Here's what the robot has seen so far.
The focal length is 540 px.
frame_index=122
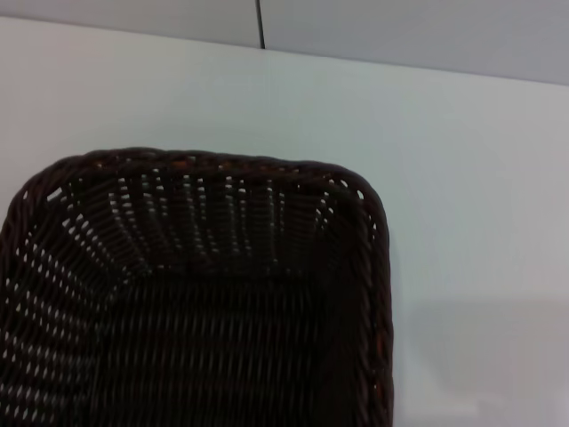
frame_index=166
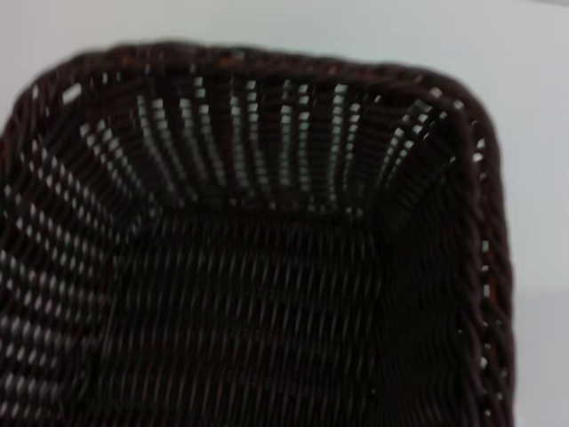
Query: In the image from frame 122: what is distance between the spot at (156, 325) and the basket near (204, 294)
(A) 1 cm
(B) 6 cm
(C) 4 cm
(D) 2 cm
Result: (C)
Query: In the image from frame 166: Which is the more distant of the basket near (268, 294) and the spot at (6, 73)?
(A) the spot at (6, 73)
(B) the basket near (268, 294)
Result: (A)
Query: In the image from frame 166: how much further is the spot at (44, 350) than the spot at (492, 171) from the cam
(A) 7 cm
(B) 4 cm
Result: (B)
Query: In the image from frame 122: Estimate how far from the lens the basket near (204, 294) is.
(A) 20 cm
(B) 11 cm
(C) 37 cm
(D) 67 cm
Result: (C)
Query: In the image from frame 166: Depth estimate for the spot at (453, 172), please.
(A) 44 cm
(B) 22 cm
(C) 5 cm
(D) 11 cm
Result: (B)
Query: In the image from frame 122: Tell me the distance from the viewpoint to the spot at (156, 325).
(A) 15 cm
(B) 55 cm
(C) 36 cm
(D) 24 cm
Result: (C)
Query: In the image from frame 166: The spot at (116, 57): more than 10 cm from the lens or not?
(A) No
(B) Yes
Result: (B)
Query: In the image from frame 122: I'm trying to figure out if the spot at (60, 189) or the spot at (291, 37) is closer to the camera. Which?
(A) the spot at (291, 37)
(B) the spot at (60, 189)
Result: (B)
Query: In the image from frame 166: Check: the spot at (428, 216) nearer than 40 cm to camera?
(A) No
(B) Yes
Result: (B)
